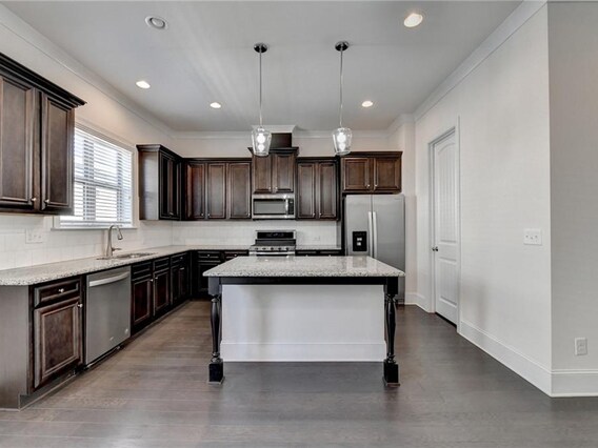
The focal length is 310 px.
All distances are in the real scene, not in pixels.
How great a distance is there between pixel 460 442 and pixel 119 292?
305 cm

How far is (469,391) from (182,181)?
4.90 meters

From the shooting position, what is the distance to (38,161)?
93.3 inches

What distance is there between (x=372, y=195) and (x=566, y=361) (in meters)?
3.18

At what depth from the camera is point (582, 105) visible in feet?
7.62

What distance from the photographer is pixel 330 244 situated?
5693 mm

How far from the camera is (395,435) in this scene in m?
1.87

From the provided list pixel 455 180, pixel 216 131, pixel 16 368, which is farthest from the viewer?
pixel 216 131

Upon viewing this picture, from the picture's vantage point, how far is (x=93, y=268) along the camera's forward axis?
8.63 ft

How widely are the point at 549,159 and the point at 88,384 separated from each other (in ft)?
12.8

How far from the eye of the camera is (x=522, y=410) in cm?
213

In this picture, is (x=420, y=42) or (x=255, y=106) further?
(x=255, y=106)

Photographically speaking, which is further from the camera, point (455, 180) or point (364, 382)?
point (455, 180)

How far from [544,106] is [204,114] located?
4.15 metres

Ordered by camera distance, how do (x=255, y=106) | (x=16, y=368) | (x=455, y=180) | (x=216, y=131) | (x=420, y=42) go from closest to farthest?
(x=16, y=368) < (x=420, y=42) < (x=455, y=180) < (x=255, y=106) < (x=216, y=131)

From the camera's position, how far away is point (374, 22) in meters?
2.66

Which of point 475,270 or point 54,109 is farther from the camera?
point 475,270

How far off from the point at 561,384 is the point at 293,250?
3484mm

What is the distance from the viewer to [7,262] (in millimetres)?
2414

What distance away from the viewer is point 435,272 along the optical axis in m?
4.38

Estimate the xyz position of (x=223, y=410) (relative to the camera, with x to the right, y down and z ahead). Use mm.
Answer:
(-518, 1277, 2089)

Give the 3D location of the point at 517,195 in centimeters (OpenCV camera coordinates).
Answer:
(180, -24, 264)

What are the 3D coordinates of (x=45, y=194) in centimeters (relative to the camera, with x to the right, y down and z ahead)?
(-208, -25, 244)
